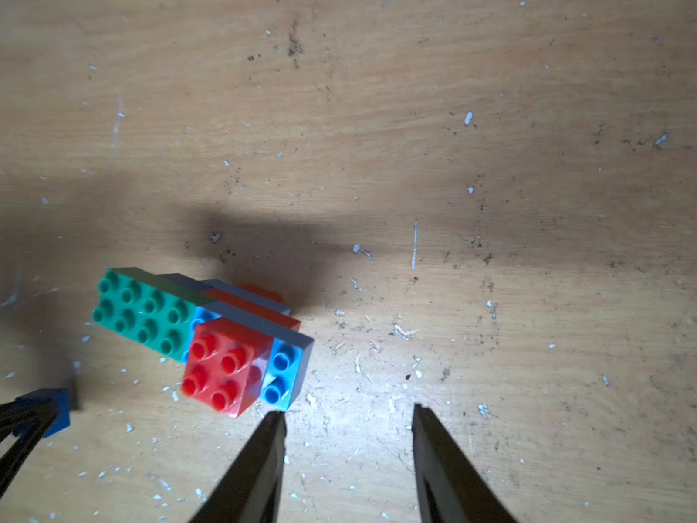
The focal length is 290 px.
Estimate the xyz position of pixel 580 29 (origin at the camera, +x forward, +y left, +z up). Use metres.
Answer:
(0.184, -0.144, 0.134)

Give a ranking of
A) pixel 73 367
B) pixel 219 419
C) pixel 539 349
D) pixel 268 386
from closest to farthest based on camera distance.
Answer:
pixel 268 386, pixel 539 349, pixel 219 419, pixel 73 367

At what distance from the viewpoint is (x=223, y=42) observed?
0.231 m

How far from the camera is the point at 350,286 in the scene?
214 mm

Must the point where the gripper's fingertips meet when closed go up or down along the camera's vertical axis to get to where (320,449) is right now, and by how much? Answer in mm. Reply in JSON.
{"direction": "down", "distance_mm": 81}

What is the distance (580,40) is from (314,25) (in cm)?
17.7

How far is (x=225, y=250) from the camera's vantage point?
0.233 m

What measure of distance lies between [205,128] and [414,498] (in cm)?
30.5

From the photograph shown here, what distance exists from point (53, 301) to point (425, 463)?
355 millimetres

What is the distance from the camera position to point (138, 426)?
253mm

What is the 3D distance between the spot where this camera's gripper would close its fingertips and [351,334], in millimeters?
119

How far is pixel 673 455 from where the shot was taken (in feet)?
0.583

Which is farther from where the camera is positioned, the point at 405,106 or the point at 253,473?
the point at 405,106

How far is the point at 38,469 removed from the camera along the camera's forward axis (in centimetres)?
27.6

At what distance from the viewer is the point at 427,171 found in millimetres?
202

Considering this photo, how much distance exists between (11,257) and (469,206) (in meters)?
0.421

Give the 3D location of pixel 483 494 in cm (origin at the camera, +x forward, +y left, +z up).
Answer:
(6.2, -2.8, -4.5)

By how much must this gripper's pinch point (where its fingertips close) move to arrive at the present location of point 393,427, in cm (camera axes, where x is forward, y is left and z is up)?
(11.3, -3.4, -6.0)

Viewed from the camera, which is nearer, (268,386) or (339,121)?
(268,386)

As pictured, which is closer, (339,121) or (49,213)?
(339,121)

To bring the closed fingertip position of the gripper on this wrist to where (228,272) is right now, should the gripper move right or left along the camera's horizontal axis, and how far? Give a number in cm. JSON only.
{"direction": "left", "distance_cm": 9.5}

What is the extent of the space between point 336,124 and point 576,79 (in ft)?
0.505

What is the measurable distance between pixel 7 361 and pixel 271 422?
37.6 centimetres

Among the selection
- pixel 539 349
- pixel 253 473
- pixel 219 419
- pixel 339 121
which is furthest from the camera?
pixel 219 419

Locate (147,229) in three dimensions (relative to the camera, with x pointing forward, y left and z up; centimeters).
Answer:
(24.7, 17.4, 2.6)

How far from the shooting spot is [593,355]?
0.185 metres

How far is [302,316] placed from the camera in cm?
22.1
